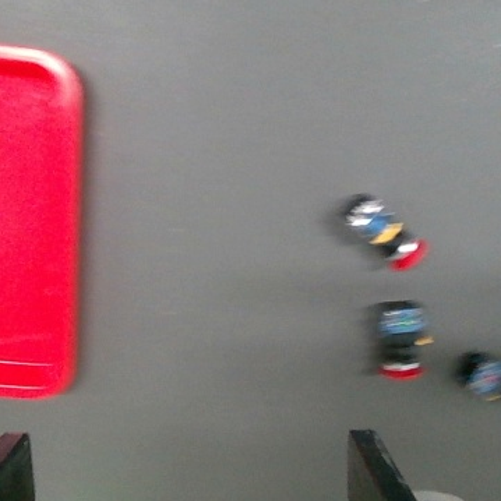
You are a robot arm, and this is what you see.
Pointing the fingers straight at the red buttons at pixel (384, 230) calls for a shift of 15.7 centimetres to the right and 6.2 centimetres up.
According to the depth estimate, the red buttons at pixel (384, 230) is 50.2 centimetres from the camera.
